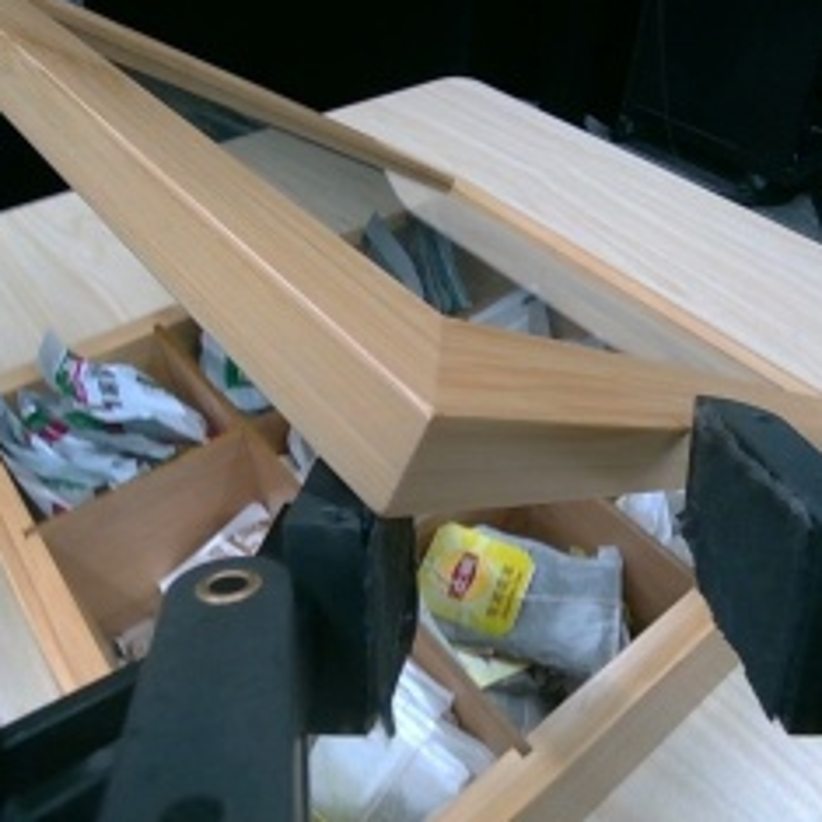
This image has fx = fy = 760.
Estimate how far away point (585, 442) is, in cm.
8.7
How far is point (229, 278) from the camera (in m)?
0.084
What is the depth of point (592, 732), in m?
0.184
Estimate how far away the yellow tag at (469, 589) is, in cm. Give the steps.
Actual size ≈ 2.7 cm
Opposite edges: (458, 620), (489, 535)
Apparent size = √((489 − 458)² + (620 − 535)²) = 90 px
Depth = focal length × actual size ÷ apparent size = 760 × 2.7 ÷ 90 = 22.8 cm
